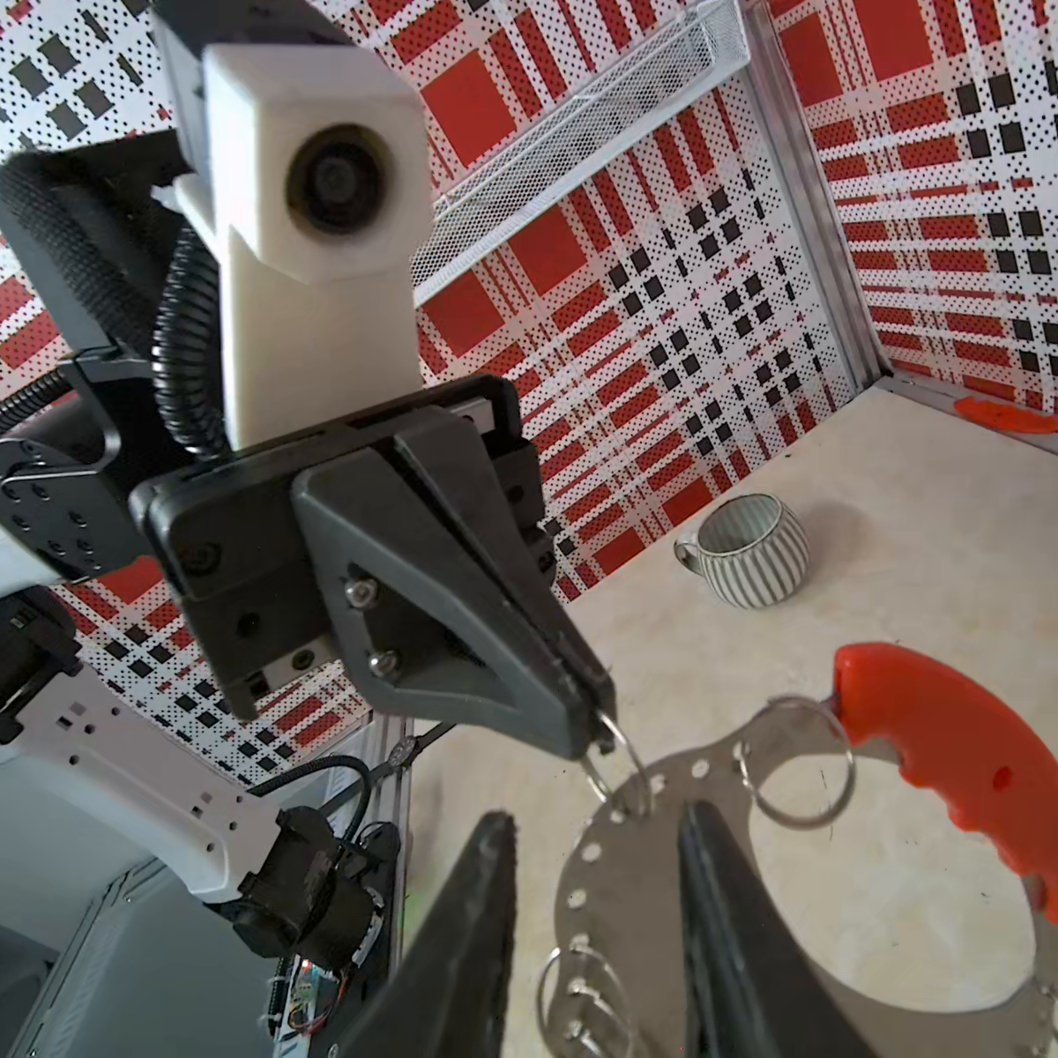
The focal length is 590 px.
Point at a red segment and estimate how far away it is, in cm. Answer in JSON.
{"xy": [464, 97], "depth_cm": 58.6}
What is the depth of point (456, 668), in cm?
14.9
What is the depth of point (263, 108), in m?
0.095
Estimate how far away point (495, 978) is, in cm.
7.5
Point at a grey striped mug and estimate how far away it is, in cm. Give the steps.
Pixel: (746, 553)
Endpoints: (714, 511), (785, 597)
Size in the image = √((785 - 714)² + (597 - 511)²) = 112 px
Actual size ≈ 10.5 cm
Distance = focal length · actual size / size in the image = 590 · 10.5 / 112 = 55.3 cm
